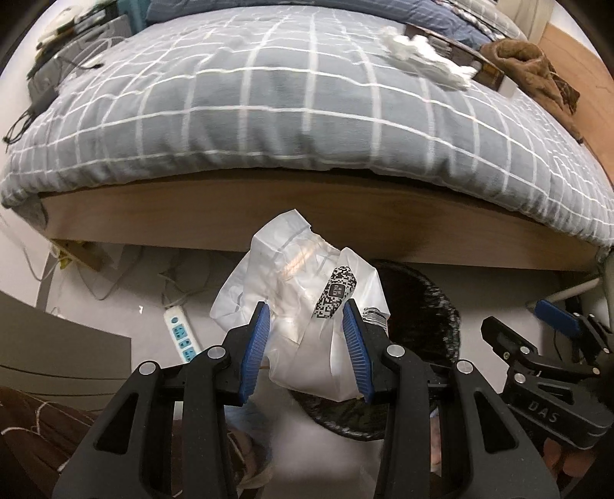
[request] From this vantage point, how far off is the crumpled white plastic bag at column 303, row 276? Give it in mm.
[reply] 109
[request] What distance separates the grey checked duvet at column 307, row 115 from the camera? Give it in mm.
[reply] 143
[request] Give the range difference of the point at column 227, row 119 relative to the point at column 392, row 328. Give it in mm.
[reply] -295
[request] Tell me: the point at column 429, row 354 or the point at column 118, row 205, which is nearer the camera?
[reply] point at column 118, row 205
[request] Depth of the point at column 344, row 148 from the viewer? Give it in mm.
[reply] 151
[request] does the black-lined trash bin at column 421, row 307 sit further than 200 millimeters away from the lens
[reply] yes
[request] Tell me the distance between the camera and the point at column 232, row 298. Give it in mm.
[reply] 146
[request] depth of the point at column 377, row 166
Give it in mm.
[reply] 159
